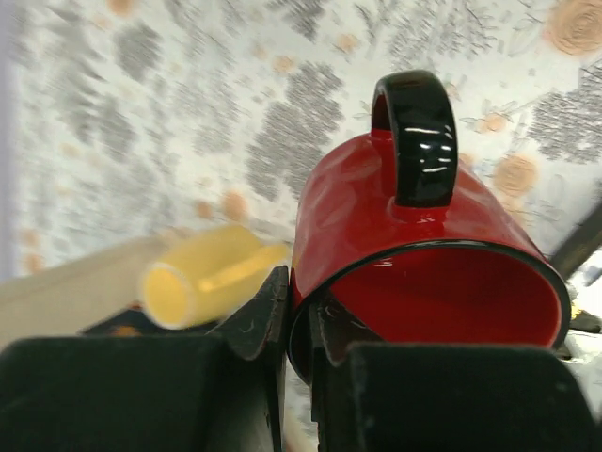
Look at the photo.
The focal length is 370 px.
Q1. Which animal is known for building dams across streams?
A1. The beaver is known for building dams across streams.

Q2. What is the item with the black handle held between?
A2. The dark gripper fingers

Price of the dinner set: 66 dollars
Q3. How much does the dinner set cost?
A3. 66 dollars

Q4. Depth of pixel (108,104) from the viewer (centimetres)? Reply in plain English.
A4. Estimated at 41.1 centimeters.

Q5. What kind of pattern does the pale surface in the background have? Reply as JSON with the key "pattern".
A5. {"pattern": "floral"}

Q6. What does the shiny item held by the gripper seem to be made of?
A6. It seems to be made of glazed ceramic or enamel.

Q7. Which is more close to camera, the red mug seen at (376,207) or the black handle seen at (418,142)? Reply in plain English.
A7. Should be the black handle.

